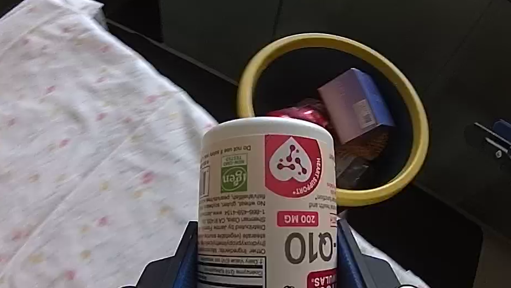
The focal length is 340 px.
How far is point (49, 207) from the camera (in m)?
0.234
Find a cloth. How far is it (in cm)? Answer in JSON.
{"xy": [41, 170], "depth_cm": 24.6}
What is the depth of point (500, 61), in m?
0.573
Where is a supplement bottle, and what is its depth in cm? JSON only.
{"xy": [267, 175], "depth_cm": 9.6}
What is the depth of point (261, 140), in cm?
9.9
